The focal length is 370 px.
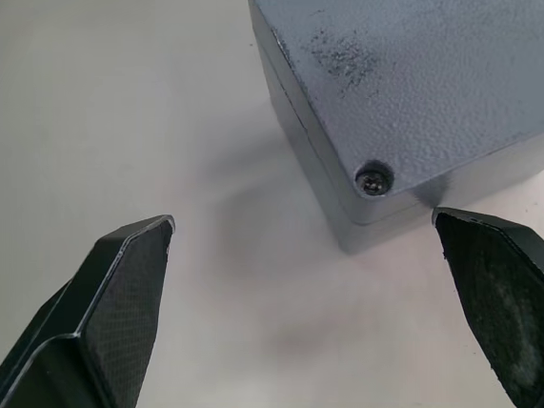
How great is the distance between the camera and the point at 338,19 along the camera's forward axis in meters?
0.093

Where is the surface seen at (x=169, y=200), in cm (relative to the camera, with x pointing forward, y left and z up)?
(14.6, 4.0, 0.1)

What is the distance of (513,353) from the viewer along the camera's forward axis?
6.9 centimetres

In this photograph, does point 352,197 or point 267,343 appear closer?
point 352,197

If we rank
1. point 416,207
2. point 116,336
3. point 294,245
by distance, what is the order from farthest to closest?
point 294,245, point 416,207, point 116,336

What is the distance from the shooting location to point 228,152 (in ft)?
0.491

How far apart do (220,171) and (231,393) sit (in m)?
0.080

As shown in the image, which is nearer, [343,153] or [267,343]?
[343,153]

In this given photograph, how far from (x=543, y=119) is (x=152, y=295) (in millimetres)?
94

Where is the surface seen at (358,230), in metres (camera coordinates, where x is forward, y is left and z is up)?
(0.103, -0.024, -0.007)

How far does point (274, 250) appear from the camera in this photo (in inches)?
5.40

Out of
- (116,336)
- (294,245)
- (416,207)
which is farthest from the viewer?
(294,245)

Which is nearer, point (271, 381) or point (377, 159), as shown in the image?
point (377, 159)

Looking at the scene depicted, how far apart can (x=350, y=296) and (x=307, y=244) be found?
0.078 feet

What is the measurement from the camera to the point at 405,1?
0.304 ft

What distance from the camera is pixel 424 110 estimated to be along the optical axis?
0.083 meters

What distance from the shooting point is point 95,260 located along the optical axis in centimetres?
7.0

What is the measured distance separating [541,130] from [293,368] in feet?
0.321

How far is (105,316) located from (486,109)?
0.287 feet

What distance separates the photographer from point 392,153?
0.265 ft

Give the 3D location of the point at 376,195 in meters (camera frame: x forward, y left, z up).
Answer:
(0.079, -0.022, 0.002)

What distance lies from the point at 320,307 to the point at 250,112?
0.269 ft

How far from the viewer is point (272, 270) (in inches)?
5.31
